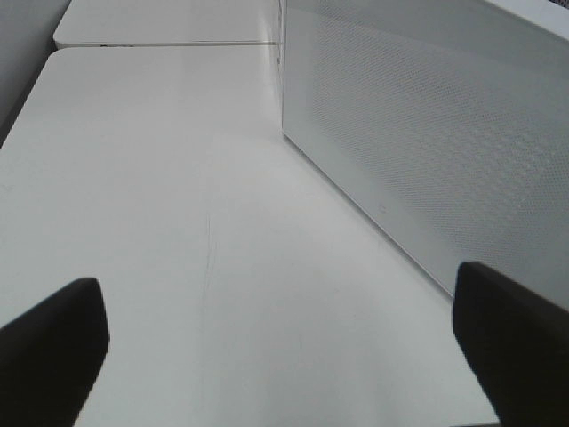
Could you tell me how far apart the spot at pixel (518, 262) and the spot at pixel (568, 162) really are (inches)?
I'd say 3.6 inches.
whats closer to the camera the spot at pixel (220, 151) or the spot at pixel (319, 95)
The nearer one is the spot at pixel (319, 95).
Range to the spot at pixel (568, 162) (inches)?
I'd estimate 10.0 inches.
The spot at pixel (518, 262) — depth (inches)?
It's about 12.4 inches away.
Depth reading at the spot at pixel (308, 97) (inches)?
That's 18.3 inches.
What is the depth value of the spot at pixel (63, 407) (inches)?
Close to 3.9 inches.
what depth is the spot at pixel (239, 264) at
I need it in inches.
I'd estimate 16.9 inches.
